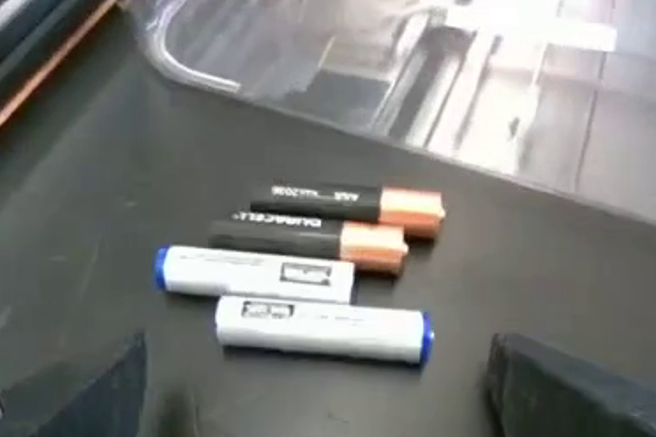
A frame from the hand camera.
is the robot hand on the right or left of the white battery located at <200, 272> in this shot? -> Right.
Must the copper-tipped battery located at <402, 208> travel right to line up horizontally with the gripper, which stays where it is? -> Nope.
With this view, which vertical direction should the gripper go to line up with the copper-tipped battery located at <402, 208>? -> Up.
